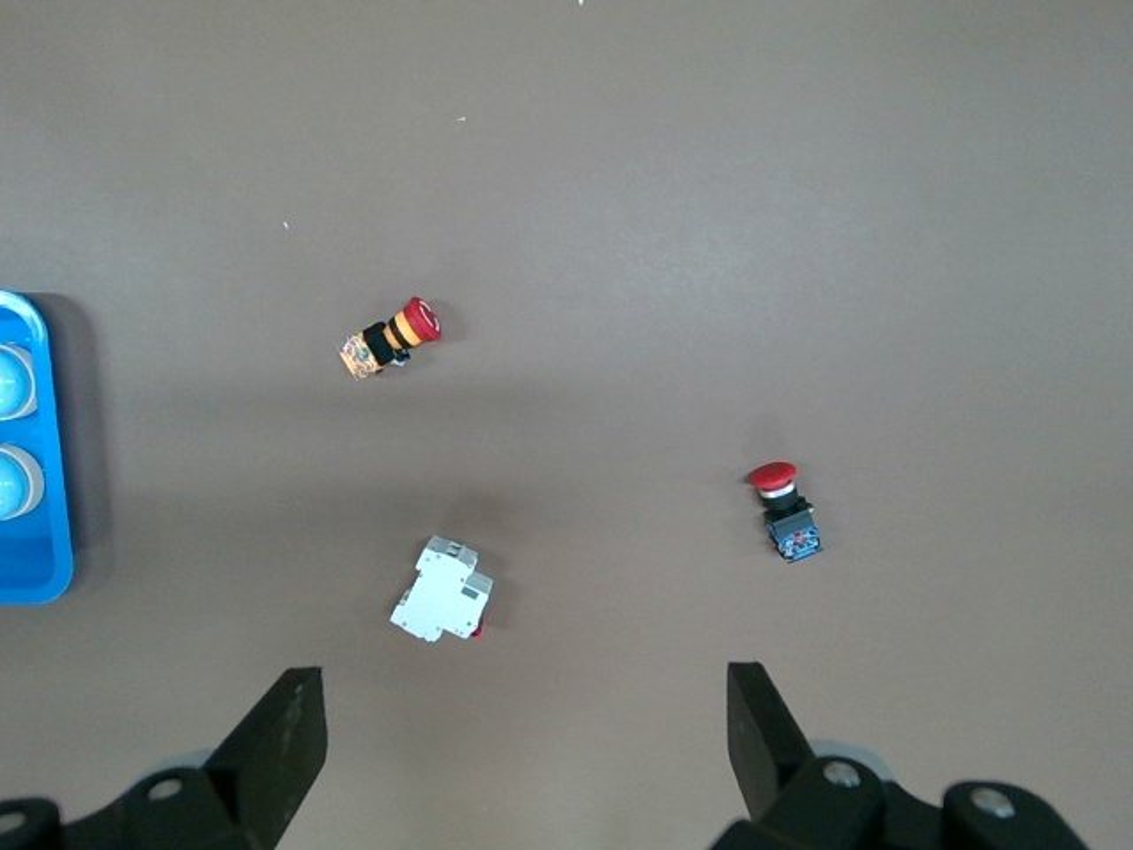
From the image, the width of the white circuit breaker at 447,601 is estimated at 60 millimetres.
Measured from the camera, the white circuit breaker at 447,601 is 567 millimetres away.
